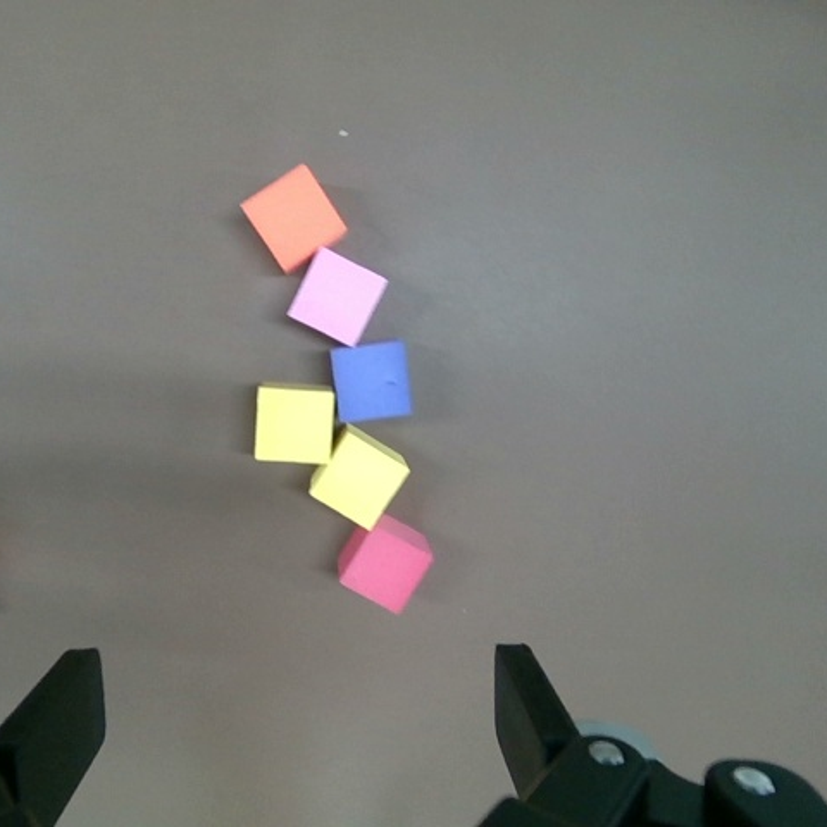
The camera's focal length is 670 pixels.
### Robot, how far forward along the gripper's pointing direction is the yellow cube located at column 364, row 472 from your fingertips? A rough figure will do.
15 in

### gap between jaw tips and the orange block located at column 295, row 219? A rough figure will do.
16 in

### Say whether the purple block located at column 336, row 297 is less than 8 in from the pincer tips.
No

### Would the gripper have to move left or right to meet the yellow cube located at column 364, row 472?
Right

